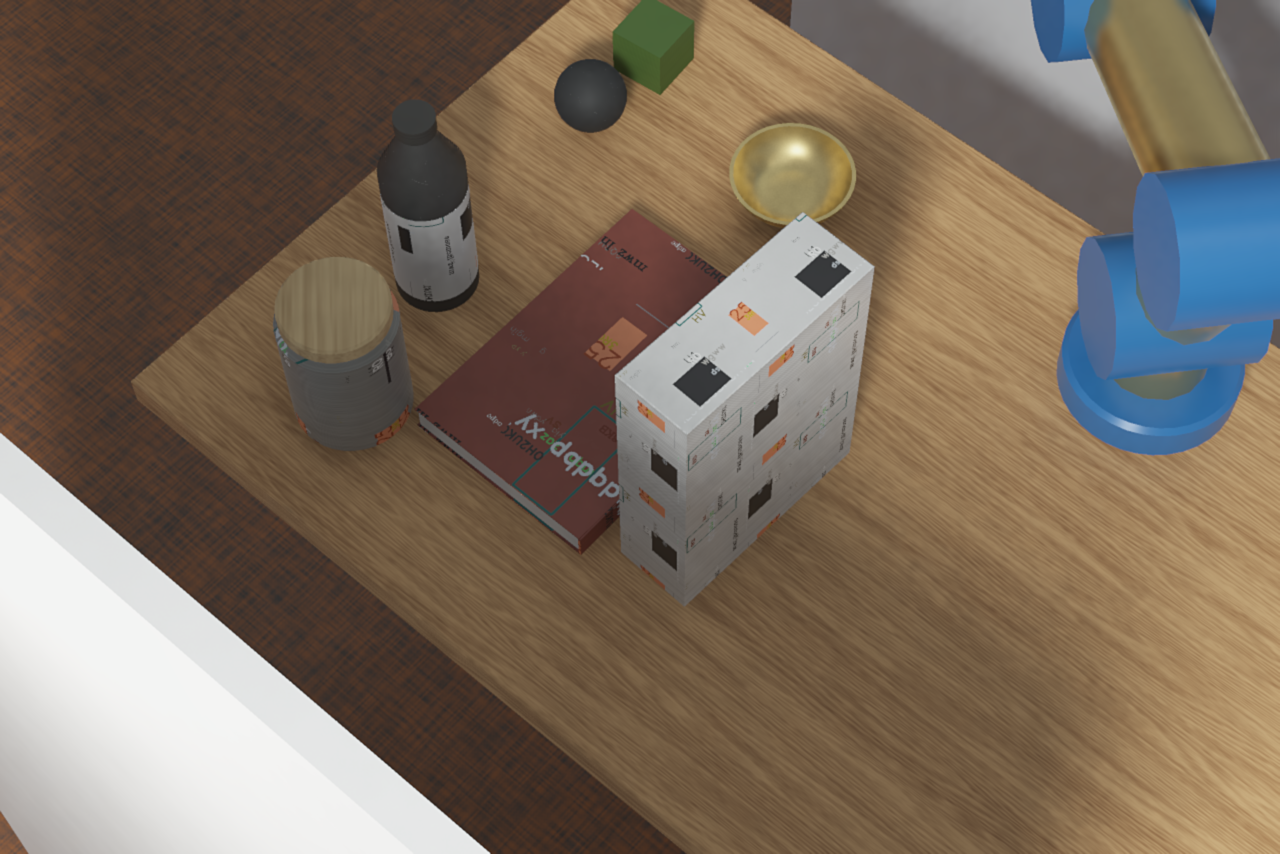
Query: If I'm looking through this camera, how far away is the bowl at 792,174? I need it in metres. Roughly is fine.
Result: ~1.8m
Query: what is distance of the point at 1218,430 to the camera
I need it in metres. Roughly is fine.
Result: ~1.7m
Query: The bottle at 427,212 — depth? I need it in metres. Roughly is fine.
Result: ~1.6m
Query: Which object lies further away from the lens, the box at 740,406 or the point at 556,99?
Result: The point at 556,99
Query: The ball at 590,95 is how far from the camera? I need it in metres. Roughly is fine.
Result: ~1.8m
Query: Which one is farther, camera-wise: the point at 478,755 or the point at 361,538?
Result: The point at 478,755
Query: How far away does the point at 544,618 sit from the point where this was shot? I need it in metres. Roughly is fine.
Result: ~1.6m
